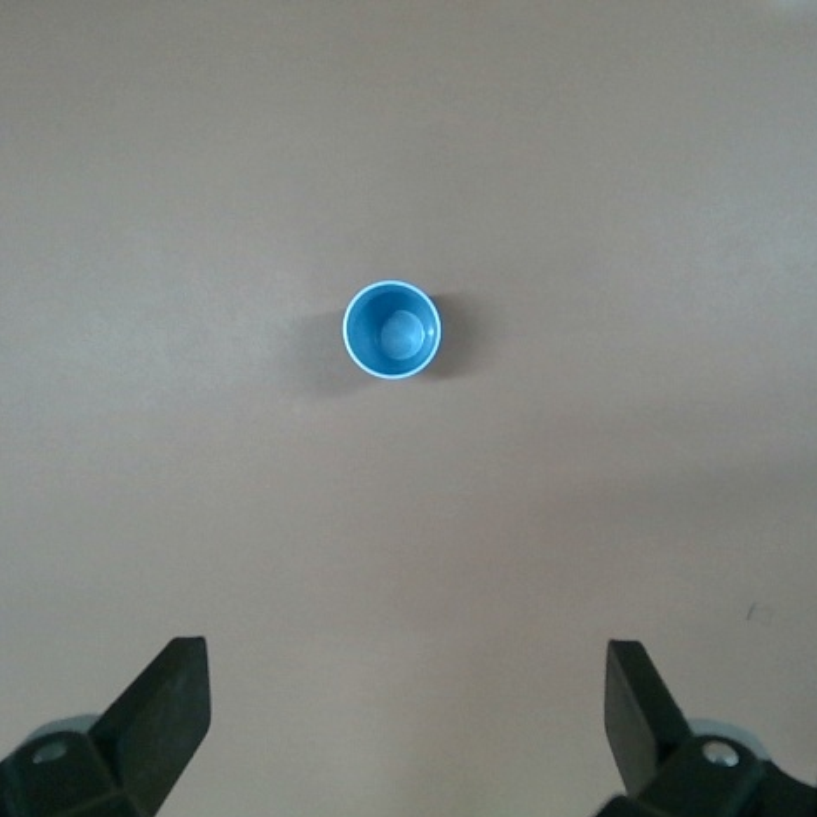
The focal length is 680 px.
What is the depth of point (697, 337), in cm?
65.0
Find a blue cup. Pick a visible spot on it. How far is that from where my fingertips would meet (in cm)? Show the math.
Where the fingertips would meet: at (407, 680), depth ≈ 16.4 cm
Blue cup: at (392, 321), depth ≈ 61.8 cm
Ahead = object depth - fingertip depth = 61.8 - 16.4 = 45.4 cm
Right of the fingertips ≈ -4.2 cm
Down from the fingertips ≈ -15.7 cm
Total distance = √(ahead² + right² + down²) = √(45.4² + (-4.2)² + (-15.7)²) = 48.2 cm
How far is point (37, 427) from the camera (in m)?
0.643
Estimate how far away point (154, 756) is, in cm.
12.7
